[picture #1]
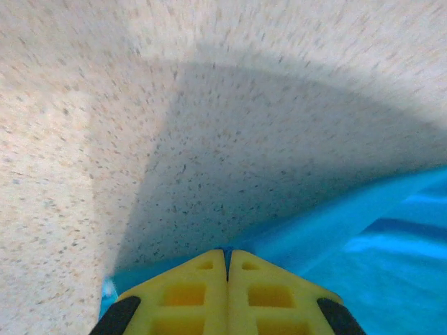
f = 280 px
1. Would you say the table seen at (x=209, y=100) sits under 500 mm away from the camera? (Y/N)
Y
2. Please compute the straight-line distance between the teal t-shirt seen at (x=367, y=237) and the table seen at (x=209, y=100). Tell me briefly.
Just about 180 mm.
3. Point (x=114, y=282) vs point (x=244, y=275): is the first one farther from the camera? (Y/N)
Y
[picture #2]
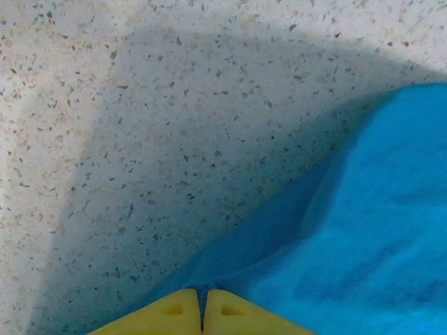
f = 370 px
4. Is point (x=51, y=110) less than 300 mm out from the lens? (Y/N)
Y
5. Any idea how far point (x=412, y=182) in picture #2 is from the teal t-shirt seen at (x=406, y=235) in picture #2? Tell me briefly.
approx 27 mm
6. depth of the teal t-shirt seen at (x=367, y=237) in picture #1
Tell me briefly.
I'd say 241 mm.
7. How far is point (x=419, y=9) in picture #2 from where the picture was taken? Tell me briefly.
Around 199 mm.
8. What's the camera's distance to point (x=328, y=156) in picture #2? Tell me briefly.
It's about 199 mm away.
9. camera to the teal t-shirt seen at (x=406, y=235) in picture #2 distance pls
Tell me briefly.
The camera is 198 mm from the teal t-shirt seen at (x=406, y=235) in picture #2.
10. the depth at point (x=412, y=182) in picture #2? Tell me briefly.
Estimated at 198 mm.
